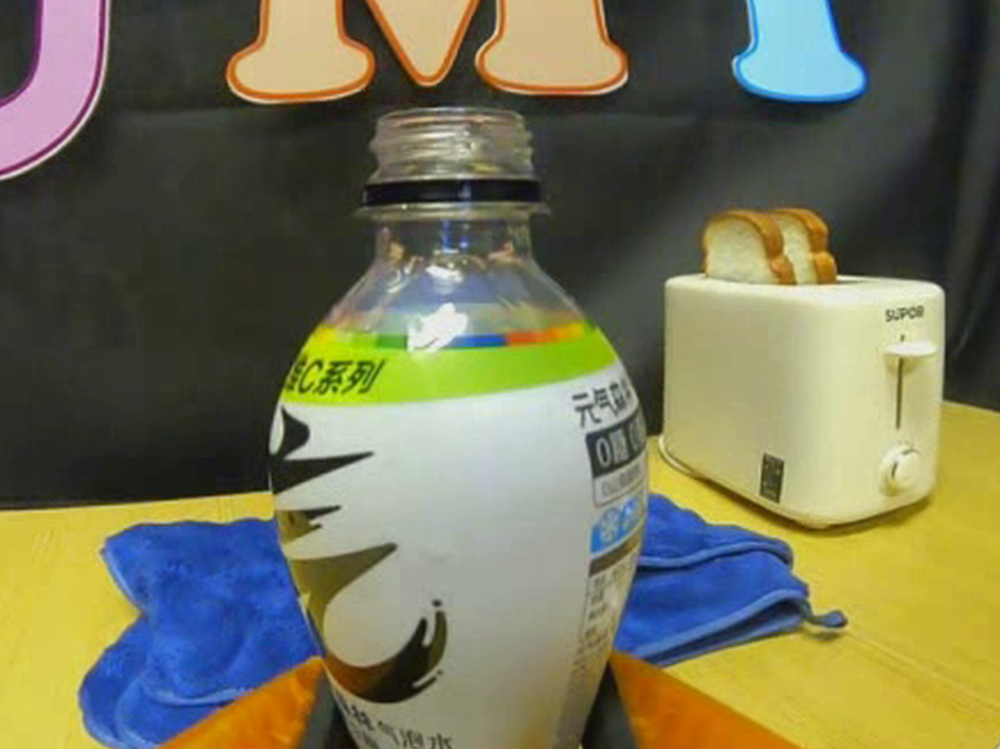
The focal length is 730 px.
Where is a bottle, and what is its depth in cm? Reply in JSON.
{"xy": [458, 428], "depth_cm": 9.0}
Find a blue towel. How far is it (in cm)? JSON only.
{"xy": [212, 642], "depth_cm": 26.8}
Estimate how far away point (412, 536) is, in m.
0.090
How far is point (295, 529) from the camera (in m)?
0.100
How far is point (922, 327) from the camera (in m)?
0.383
